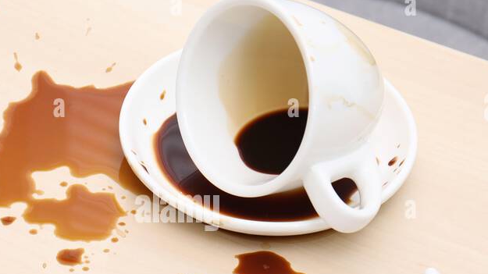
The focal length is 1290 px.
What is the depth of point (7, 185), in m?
0.651
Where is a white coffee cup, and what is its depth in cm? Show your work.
Location: (277, 79)
Edge pixels: (204, 14), (379, 204)
Apparent size = √((379 - 204)² + (204 - 14)²) = 258 px
Actual size ≈ 12.6 cm
Distance = focal length × actual size / apparent size = 1290 × 12.6 / 258 = 63.0 cm
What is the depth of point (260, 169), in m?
0.640
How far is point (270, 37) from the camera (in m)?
0.639
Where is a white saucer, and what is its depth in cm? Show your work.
Location: (161, 109)
Edge pixels: (120, 137), (413, 166)
Apparent size = √((413 - 120)² + (166 - 137)²) = 294 px
Actual size ≈ 15.2 cm
Distance = focal length × actual size / apparent size = 1290 × 15.2 / 294 = 66.7 cm
